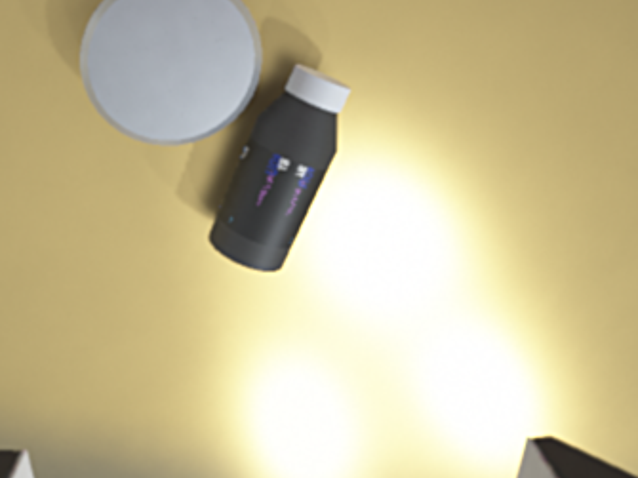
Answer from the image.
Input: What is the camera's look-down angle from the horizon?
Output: approximately 59 deg
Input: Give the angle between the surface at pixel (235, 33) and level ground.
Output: approximately 0 deg
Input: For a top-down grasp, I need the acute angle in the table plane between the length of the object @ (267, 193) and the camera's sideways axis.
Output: approximately 65 deg
